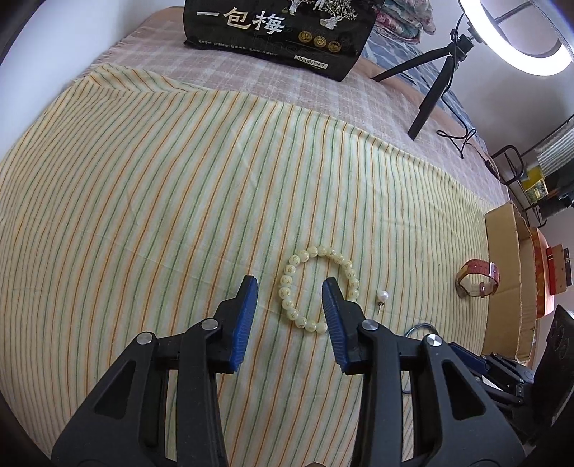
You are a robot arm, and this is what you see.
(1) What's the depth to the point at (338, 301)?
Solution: 9.4 cm
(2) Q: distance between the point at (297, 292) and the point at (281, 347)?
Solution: 3.8 cm
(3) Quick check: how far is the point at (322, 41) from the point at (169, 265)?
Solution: 29.3 cm
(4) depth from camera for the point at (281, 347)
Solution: 12.4 cm
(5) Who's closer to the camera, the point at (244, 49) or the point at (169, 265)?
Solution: the point at (169, 265)
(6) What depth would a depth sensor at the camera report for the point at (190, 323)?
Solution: 11.2 cm
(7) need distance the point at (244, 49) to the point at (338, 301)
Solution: 29.5 cm
